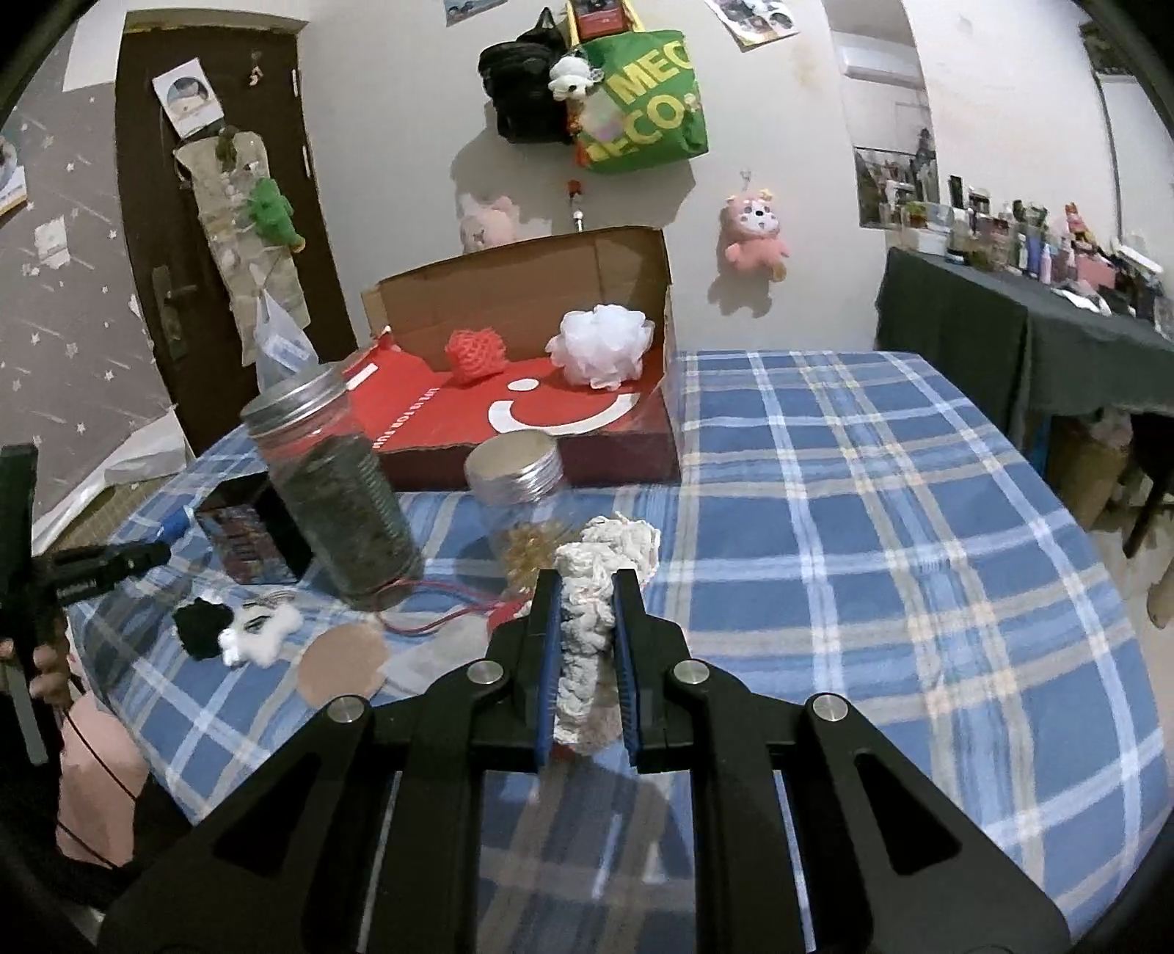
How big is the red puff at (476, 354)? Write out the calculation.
Physical span ≈ 5.2 cm
Edges: (470, 330), (482, 378)
Apparent span = √((482 - 470)² + (378 - 330)²) = 49 px
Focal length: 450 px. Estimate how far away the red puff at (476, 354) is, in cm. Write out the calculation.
Distance from the camera = focal length × physical span / apparent span = 450 × 5.2 / 49 = 47.8 cm
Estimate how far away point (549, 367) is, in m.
0.49
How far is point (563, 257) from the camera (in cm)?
45.1
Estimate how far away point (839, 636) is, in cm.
15.9
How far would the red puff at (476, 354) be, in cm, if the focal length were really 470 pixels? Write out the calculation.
Distance from the camera = focal length × physical span / apparent span = 470 × 5.2 / 49 = 49.9 cm
